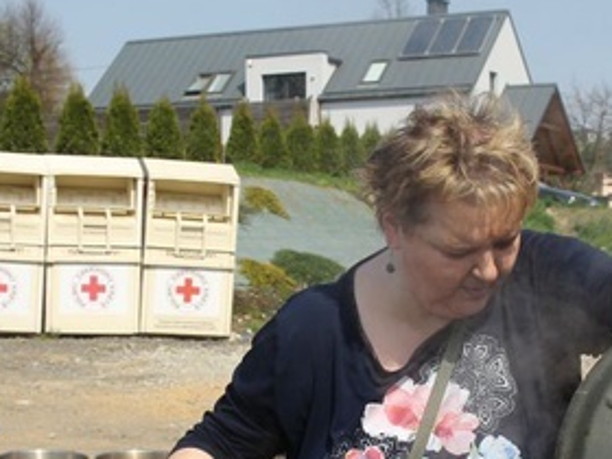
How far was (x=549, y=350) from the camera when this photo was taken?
2456 millimetres

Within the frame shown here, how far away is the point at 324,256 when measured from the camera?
22101 millimetres

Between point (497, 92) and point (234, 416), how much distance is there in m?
0.78

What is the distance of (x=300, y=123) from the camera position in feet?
112

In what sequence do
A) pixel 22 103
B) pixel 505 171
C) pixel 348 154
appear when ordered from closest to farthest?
pixel 505 171 → pixel 22 103 → pixel 348 154

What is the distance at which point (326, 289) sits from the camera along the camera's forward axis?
2.59 m

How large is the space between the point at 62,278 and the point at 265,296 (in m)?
3.63

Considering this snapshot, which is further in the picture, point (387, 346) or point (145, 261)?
point (145, 261)

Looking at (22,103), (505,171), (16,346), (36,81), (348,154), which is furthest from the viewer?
(36,81)

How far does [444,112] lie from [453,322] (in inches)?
14.5

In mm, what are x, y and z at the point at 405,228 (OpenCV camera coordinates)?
(171, -1, 2399)

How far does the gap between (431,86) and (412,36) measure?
3.89m

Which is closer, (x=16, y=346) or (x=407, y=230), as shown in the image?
(x=407, y=230)

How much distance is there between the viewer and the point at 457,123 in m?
2.39

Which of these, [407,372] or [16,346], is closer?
[407,372]

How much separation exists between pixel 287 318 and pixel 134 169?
15.3m

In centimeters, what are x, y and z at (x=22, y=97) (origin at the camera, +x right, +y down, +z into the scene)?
(-544, -252, 2698)

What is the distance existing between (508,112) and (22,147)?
82.3 feet

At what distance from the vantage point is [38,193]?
17.5 metres

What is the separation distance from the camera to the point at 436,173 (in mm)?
2325

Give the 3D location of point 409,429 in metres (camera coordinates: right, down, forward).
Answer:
(0.18, 0.34, 2.37)

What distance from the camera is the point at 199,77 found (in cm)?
5734

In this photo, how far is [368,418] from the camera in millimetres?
2398
